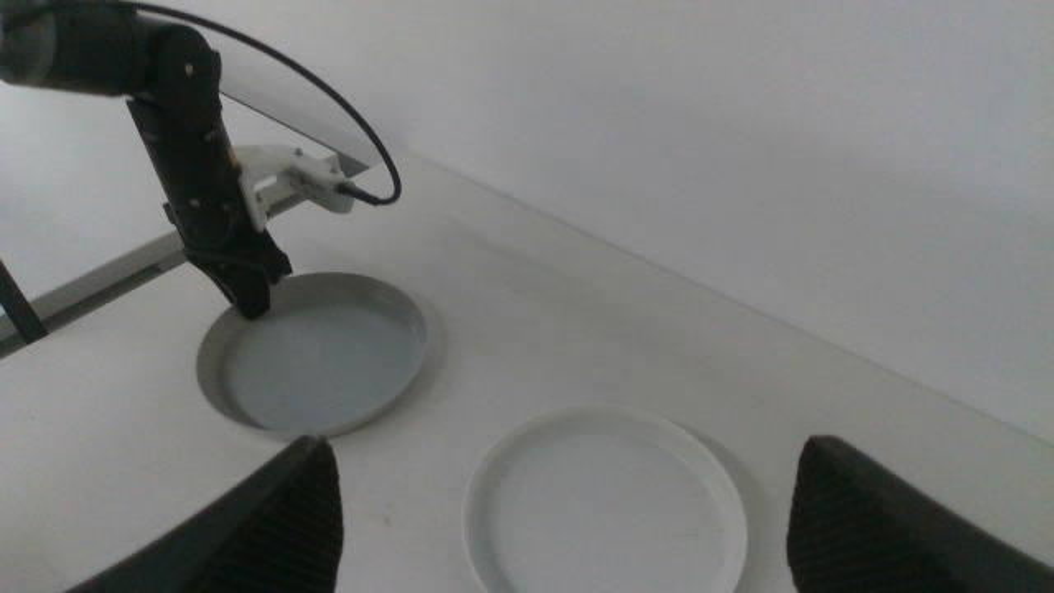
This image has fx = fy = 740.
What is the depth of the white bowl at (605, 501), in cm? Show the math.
Actual size ≈ 19.1 cm
Edges: (465, 499), (740, 499)
Apparent size = 740 − 465 = 275 px
Distance from the camera = focal length × actual size / apparent size = 740 × 19.1 / 275 = 51.4 cm
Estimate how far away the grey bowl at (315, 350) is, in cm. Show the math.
Actual size ≈ 18.9 cm
Edges: (196, 363), (427, 347)
Apparent size = √((427 − 196)² + (363 − 347)²) = 232 px
Distance from the camera = focal length × actual size / apparent size = 740 × 18.9 / 232 = 60.3 cm
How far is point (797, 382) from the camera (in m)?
0.612
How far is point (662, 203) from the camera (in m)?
0.688
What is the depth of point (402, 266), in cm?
73.2
